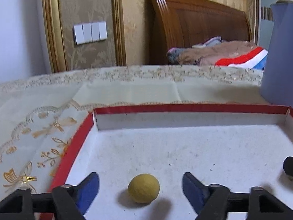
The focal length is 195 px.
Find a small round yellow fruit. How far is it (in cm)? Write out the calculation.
Location: (143, 188)
Edge pixels: (128, 184), (159, 192)
Size in pixels = sqrt((159 - 128)^2 + (192 - 184)^2) = 32 px
Actual size: about 2.8 cm
Distance = focal length * actual size / size in pixels = 195 * 2.8 / 32 = 17.1 cm
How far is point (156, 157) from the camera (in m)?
0.222
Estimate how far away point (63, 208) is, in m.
0.075
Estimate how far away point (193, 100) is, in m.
0.347
